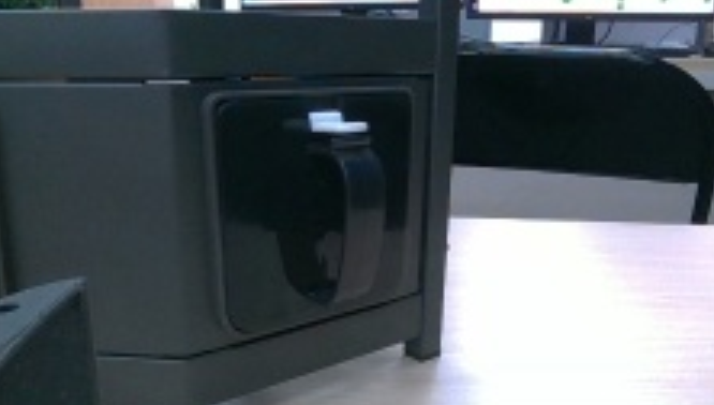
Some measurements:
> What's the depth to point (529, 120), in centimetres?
97.0 cm
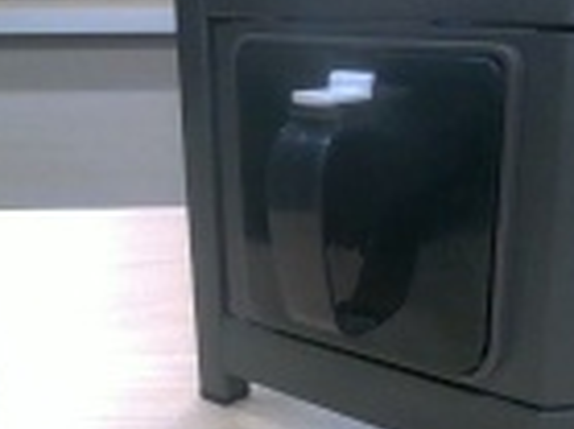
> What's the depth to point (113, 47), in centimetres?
157.8 cm
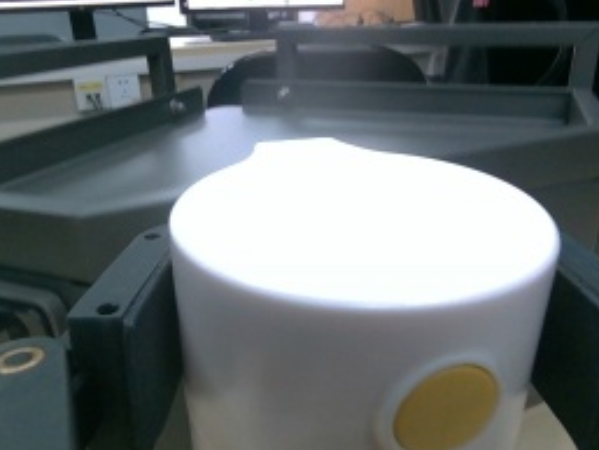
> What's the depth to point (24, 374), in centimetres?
6.5 cm
